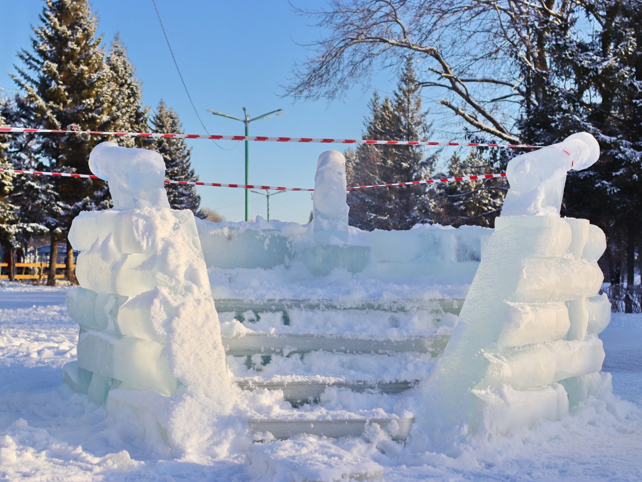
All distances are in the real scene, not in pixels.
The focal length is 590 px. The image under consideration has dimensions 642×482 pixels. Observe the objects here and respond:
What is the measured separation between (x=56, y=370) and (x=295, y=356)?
9.60 feet

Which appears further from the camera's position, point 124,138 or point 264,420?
point 124,138

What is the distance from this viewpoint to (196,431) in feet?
9.50

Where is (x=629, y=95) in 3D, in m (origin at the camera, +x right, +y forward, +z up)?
(7.14, 13.71, 3.36)

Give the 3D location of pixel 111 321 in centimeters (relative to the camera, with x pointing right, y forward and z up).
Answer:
(-128, 356, -49)

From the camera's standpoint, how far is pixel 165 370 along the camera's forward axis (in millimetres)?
3080

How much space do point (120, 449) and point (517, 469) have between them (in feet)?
6.35

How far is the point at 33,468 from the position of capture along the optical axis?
8.57ft

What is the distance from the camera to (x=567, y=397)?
382cm

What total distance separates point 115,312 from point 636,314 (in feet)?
36.7

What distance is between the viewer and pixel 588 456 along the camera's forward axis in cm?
302

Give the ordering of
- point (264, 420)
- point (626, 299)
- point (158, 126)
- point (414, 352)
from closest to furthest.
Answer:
point (264, 420) → point (414, 352) → point (626, 299) → point (158, 126)

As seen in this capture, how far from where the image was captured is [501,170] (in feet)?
49.0

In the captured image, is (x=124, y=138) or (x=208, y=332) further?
(x=124, y=138)

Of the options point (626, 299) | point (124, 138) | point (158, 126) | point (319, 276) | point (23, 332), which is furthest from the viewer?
point (158, 126)

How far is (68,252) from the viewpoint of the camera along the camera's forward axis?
26494 millimetres

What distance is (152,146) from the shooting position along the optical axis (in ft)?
97.2

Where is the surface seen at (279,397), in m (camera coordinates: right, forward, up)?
(-0.23, 3.21, -0.86)

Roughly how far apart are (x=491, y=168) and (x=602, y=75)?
3447 millimetres

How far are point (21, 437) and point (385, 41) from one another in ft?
43.6

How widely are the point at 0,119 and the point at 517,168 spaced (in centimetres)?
2224

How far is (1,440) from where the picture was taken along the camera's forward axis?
9.41 feet
